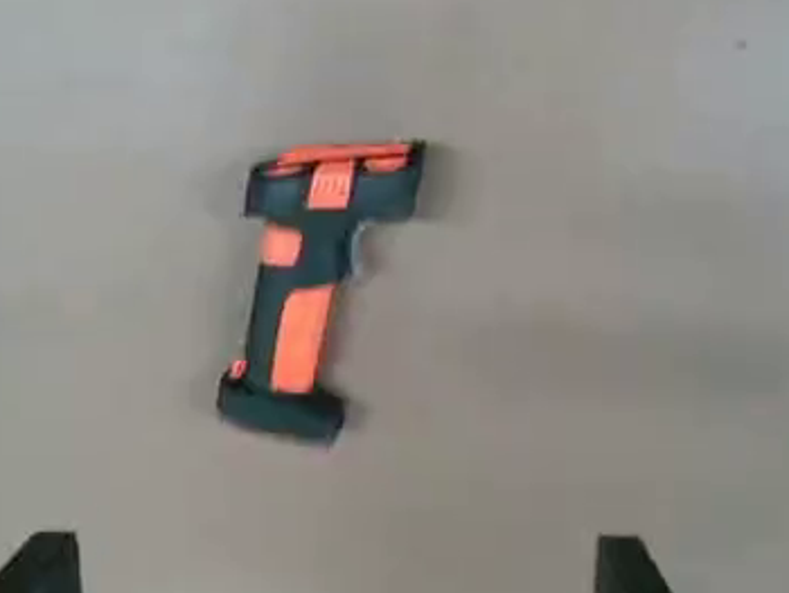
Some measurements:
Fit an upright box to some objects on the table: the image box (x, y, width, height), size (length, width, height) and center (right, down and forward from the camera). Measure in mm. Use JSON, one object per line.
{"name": "orange black cordless drill", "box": [216, 140, 210, 304], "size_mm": [193, 90, 54], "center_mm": [-52, -9, 524]}

